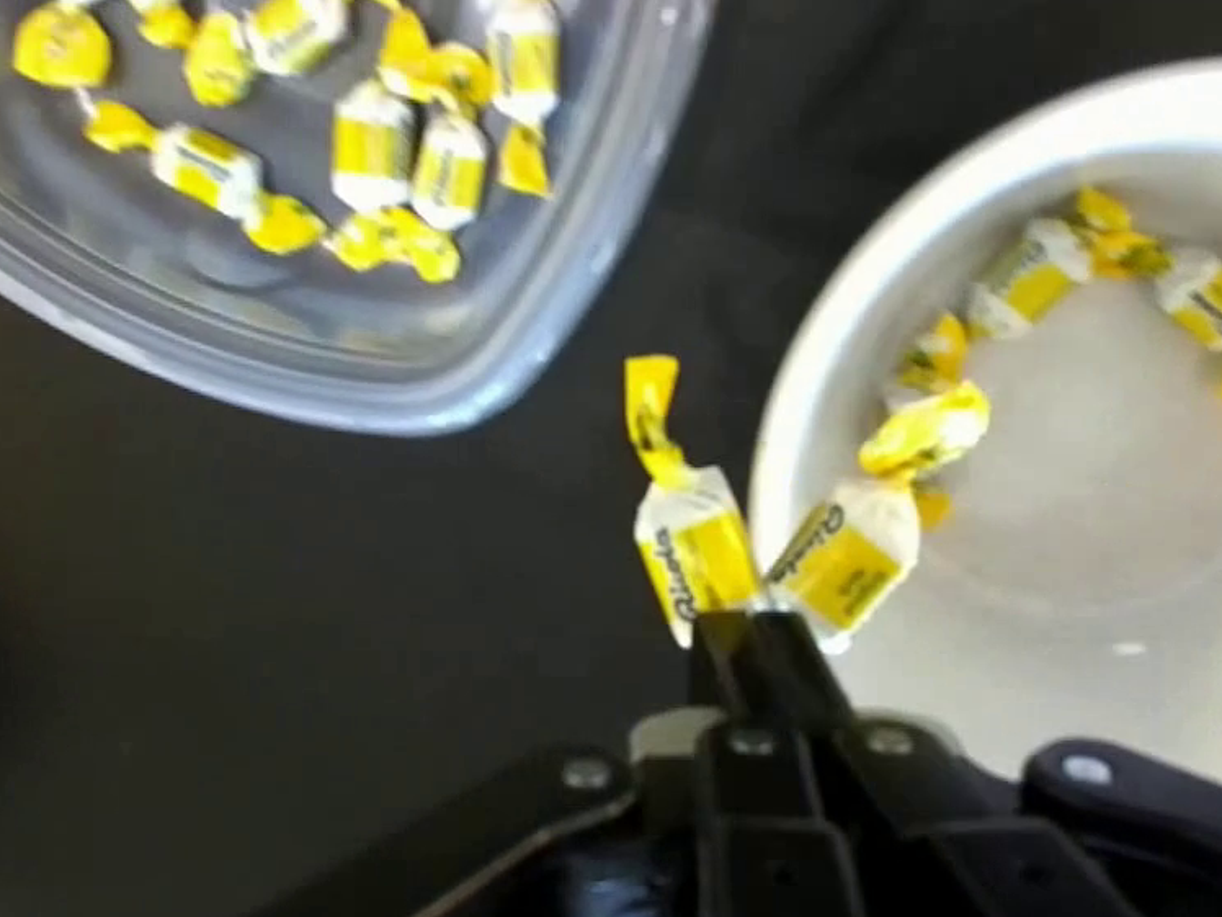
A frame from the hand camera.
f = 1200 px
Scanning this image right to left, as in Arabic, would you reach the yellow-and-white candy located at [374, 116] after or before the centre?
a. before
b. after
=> b
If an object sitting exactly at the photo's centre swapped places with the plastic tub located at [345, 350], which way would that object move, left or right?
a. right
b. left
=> b
